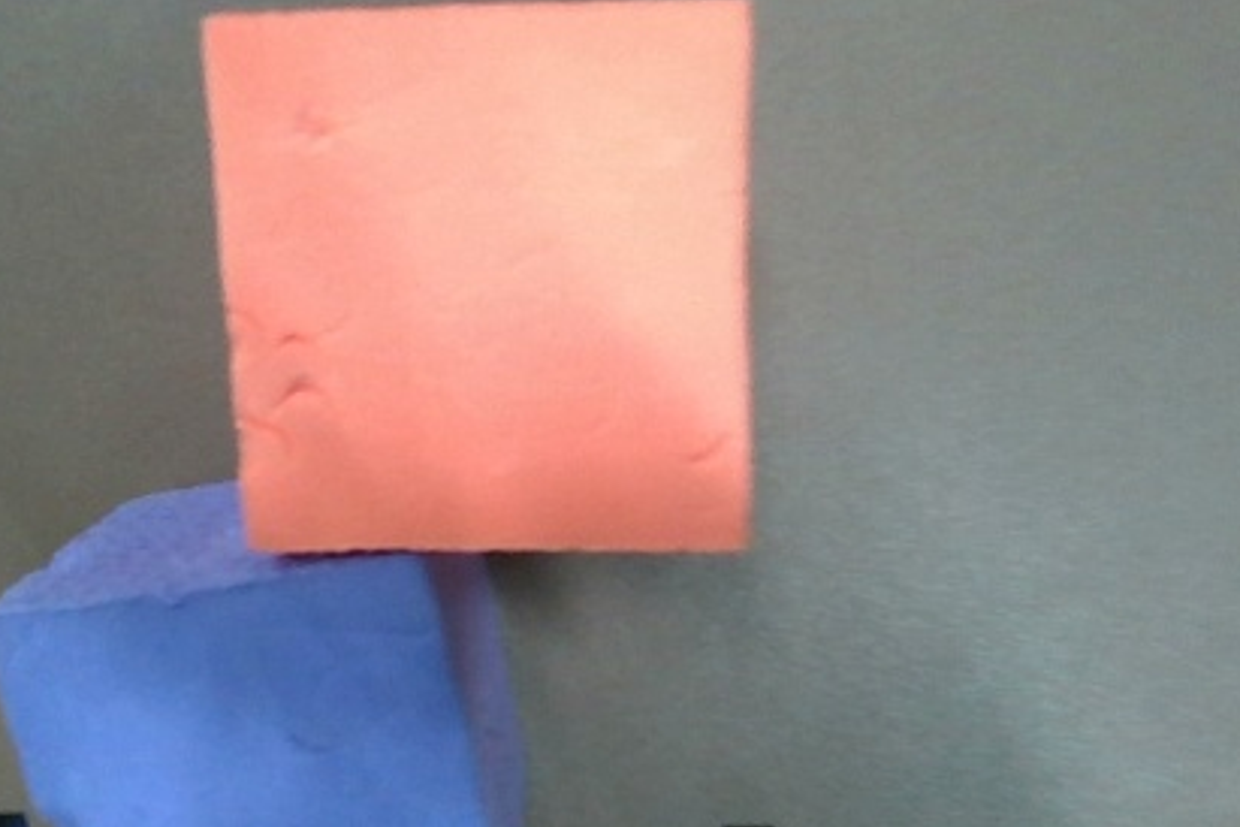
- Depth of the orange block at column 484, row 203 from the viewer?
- 129 mm
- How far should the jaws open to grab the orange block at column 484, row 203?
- 58 mm
